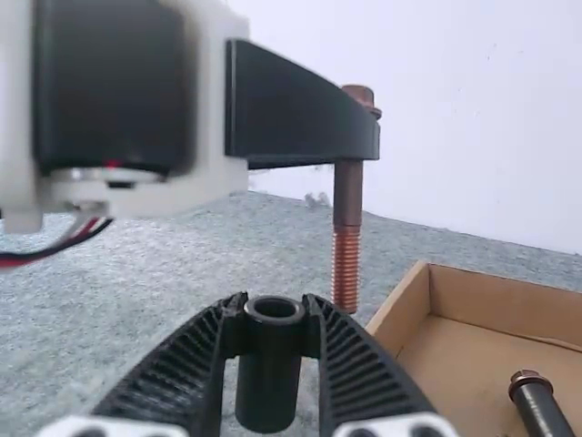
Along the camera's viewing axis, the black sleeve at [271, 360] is 111 mm out.
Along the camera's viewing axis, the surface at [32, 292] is 331 mm out.
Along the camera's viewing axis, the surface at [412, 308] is 259 mm out.
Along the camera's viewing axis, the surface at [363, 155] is 113 mm out.
